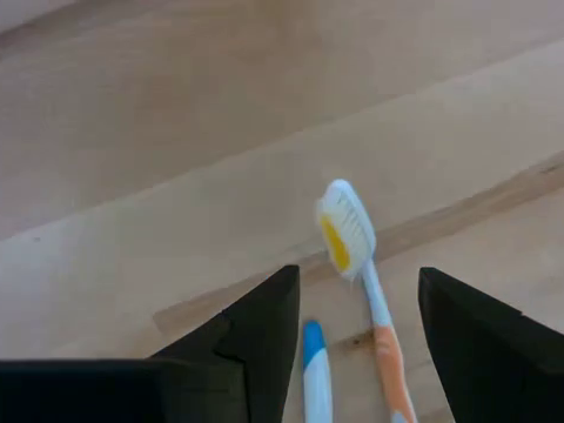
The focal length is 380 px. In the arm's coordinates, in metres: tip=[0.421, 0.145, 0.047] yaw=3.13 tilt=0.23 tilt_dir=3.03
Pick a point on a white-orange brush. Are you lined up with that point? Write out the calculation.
White-orange brush: at (377, 303)
Going straight down, the gripper lands at: (343, 253)
Gap right in the picture ≈ 0.018 m
Gap up in the picture ≈ -0.030 m
Picture right, in the arm's axes = (cos(yaw), sin(yaw)) = (cos(3.13), sin(3.13)) = (-1.000, 0.012)
Picture up, in the arm's axes = (-sin(yaw), cos(yaw)) = (-0.012, -1.000)
Move = gap right × picture right + gap up × picture up = 0.018 × (-1.000, 0.012) + (-0.030) × (-0.012, -1.000) = (-0.018, 0.030) m
New position = tip + move = (0.421, 0.145) + (-0.018, 0.030) = (0.403, 0.175) m
Length of the move = √((-0.018)² + 0.030²) = 0.035 m
Lined up (within 0.02 m)? 0.035 ≥ 0.02, so no
